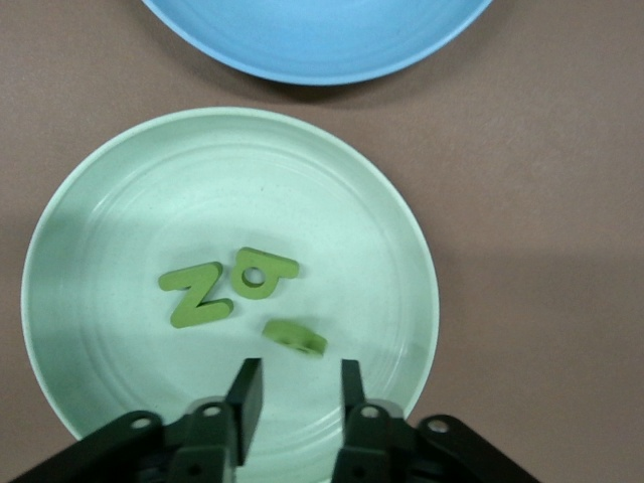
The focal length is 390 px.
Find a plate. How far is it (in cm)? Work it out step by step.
Position in the image: (100, 201)
Edges: (33, 236), (436, 347)
Size in the image = √((436 - 33)² + (347 - 236)²) = 418 px
Real size ≈ 19.2 cm
Depth = focal length × real size / size in the image = 390 × 19.2 / 418 = 17.9 cm
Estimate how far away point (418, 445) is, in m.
0.108
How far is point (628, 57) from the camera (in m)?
0.194
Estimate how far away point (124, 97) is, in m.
0.191
